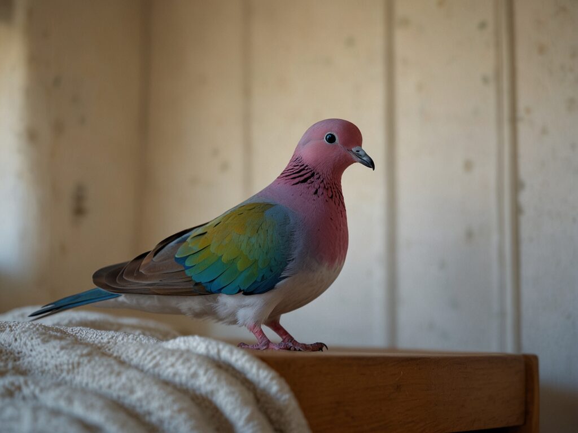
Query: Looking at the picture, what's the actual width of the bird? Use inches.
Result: Best guess: 4.6 inches.
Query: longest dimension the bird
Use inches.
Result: Around 10.6 inches, longest side.
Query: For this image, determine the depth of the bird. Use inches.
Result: About 25.3 inches.
